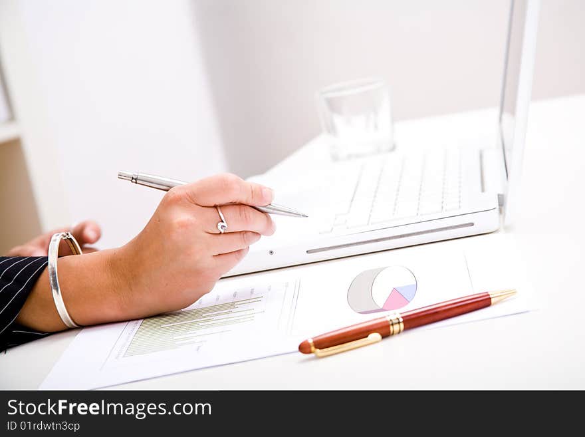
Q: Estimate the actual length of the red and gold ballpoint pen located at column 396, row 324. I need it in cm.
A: 12.6 cm
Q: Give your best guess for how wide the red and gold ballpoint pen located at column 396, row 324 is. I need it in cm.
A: 1.1 cm
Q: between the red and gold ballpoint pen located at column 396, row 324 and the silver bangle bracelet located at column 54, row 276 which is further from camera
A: The silver bangle bracelet
